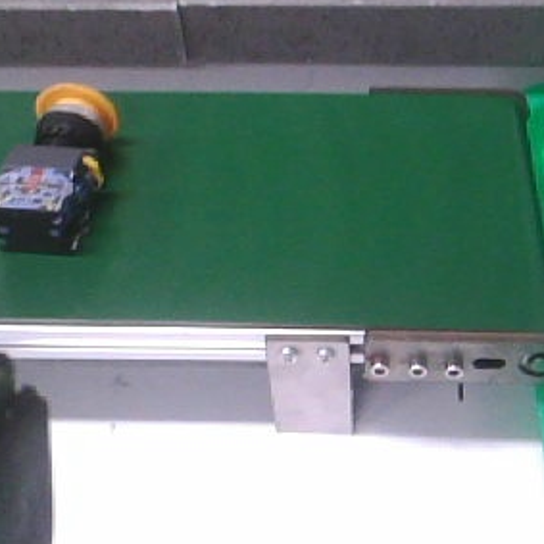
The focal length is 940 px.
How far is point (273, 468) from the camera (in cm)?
40.4
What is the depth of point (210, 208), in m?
0.422
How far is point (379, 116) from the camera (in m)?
0.463
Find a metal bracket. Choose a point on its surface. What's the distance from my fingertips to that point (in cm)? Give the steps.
Where the fingertips would meet: at (346, 412), depth: about 11.7 cm
Metal bracket: at (310, 366), depth: about 38.1 cm
Ahead = object depth - fingertip depth = 38.1 - 11.7 = 26.4 cm
Right of the fingertips: about -0.8 cm
Down from the fingertips: about 5.4 cm
Total distance = sqrt(ahead^2 + right^2 + down^2) = sqrt(26.4^2 + (-0.8)^2 + 5.4^2) = 27.0 cm
